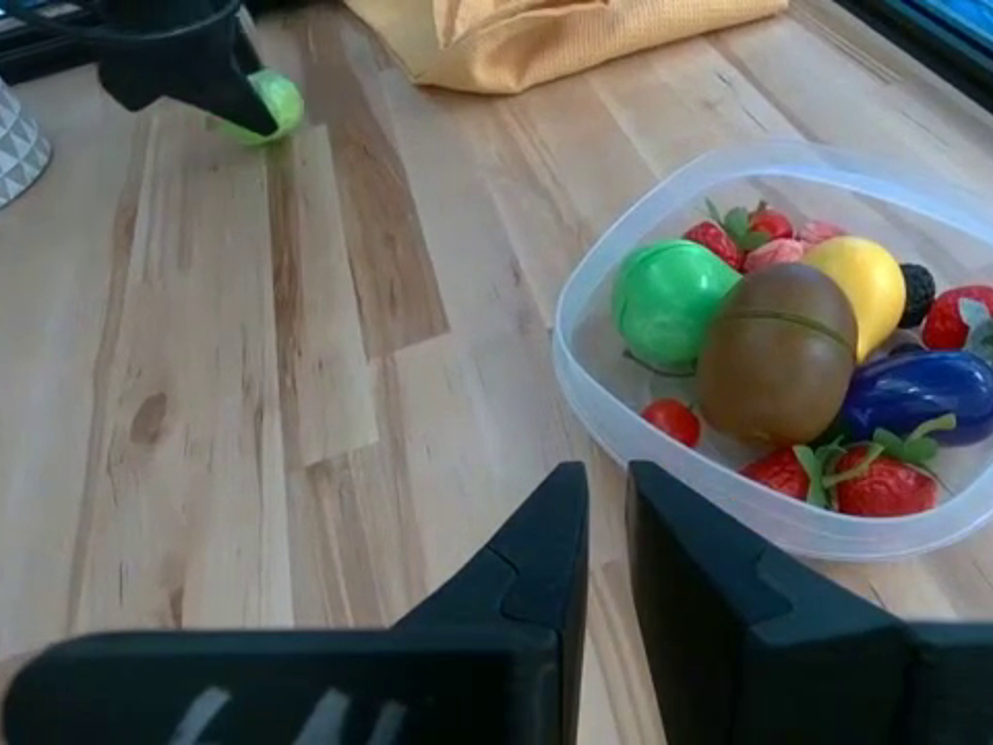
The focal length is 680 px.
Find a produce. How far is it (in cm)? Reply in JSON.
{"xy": [849, 257], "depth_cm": 25.9}
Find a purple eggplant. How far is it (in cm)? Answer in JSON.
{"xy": [921, 385], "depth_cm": 23.4}
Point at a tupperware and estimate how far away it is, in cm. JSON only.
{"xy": [940, 226], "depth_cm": 28.5}
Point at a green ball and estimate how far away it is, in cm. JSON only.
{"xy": [274, 85], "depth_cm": 41.3}
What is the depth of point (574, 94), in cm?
44.7
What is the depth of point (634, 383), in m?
0.29
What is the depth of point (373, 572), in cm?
26.4
